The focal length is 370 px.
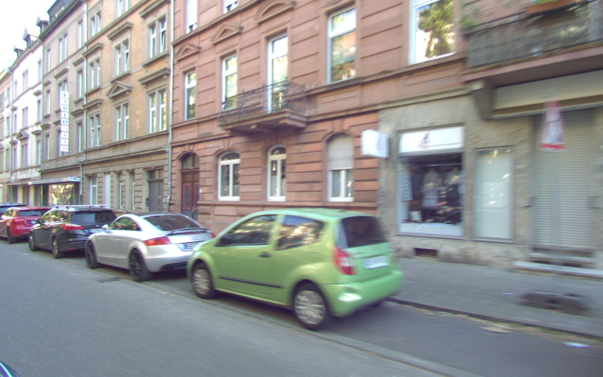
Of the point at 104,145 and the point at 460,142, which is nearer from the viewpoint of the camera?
the point at 460,142

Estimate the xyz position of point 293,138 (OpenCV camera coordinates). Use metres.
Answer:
(-0.24, -1.58, 12.03)

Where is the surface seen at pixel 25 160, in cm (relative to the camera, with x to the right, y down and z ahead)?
(-2578, -257, 3482)

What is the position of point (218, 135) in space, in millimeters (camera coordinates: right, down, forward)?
(-3248, -2020, 14581)

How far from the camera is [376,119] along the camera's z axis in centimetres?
1004

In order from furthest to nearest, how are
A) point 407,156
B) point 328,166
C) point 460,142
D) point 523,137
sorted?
point 328,166, point 407,156, point 460,142, point 523,137

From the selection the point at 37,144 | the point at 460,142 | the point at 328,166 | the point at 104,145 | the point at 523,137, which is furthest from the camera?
the point at 37,144

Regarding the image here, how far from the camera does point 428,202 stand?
9804mm

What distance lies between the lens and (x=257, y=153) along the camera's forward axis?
1324cm

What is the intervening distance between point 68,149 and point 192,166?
14365mm

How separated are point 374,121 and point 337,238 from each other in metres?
6.31

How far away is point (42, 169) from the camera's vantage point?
3067cm

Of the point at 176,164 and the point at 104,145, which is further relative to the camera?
the point at 104,145

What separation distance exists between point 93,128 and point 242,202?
51.9 feet

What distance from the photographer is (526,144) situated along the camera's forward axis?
761cm

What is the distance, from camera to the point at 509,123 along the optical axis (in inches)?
308

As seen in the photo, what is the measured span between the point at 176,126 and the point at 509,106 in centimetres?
1351

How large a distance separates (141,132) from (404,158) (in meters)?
14.8

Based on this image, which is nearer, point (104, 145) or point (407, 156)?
point (407, 156)

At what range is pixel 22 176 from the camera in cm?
3474

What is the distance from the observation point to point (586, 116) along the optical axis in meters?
7.21

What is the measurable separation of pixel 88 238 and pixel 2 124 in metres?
44.7

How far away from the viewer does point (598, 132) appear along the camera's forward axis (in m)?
6.80
